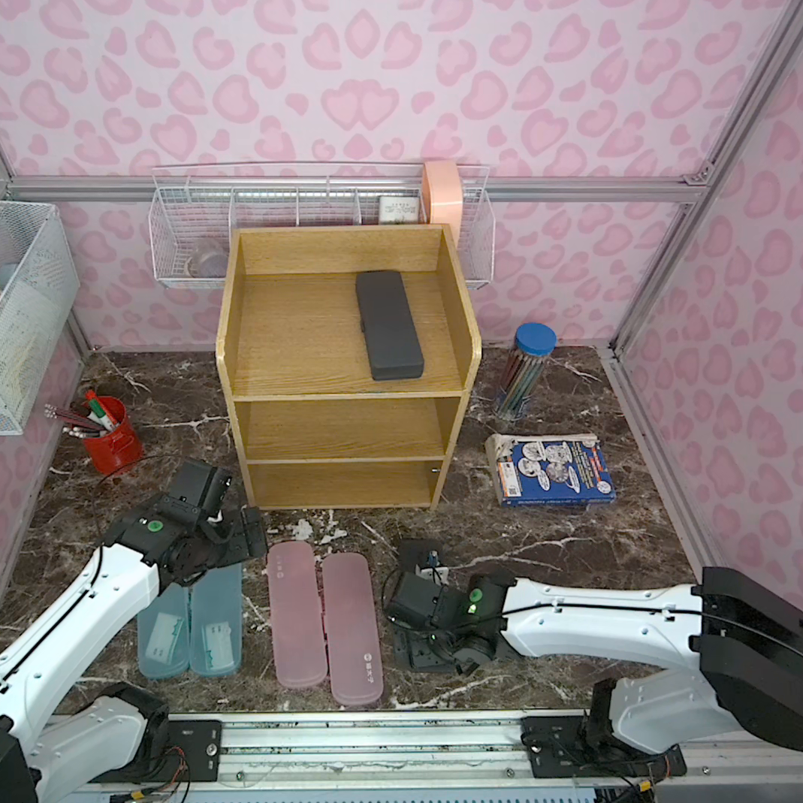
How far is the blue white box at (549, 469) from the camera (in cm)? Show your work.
Opposite edges: (488, 469), (610, 469)
True span ~ 21.6 cm
Span in pixels = 610 - 488 = 122 px
Focal length ~ 560 px
Distance = focal length * true span / span in pixels = 560 * 21.6 / 122 = 99.1 cm
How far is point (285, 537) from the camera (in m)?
0.954
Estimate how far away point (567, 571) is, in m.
0.912
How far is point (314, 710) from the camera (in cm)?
78.7
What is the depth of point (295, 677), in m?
0.801
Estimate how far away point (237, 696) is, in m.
0.800
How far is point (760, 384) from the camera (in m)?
0.897
